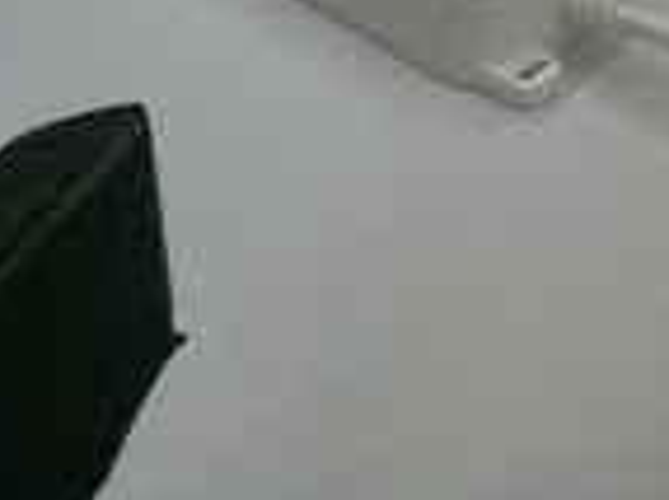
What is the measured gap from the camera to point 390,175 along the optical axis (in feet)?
0.815

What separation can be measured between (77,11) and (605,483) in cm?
21.7

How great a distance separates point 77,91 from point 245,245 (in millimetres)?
82

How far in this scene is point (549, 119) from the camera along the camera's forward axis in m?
0.255

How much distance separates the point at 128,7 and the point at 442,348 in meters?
0.164

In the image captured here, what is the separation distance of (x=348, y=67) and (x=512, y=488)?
0.138 meters

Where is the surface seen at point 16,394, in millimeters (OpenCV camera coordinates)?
(-24, 11, 81)

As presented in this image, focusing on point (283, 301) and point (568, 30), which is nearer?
point (283, 301)

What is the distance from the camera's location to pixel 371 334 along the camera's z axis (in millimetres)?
214

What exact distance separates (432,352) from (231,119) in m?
0.095

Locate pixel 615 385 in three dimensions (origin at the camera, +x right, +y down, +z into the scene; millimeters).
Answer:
(56, 27, 196)

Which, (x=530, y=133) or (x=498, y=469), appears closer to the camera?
(x=498, y=469)

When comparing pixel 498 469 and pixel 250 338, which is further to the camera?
pixel 250 338

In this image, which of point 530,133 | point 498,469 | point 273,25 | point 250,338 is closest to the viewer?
point 498,469

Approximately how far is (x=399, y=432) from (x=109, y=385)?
109 mm

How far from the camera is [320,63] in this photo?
284 mm

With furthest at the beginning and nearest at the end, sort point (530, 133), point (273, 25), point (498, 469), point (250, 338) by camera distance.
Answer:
point (273, 25), point (530, 133), point (250, 338), point (498, 469)

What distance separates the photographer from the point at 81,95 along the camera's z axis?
28.6cm

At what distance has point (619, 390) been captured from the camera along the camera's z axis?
196mm

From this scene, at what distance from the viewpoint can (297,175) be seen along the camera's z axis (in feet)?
0.829

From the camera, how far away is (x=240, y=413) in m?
0.205

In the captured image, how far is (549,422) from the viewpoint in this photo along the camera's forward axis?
192mm

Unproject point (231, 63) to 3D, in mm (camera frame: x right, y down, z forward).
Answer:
(-28, -52, 288)
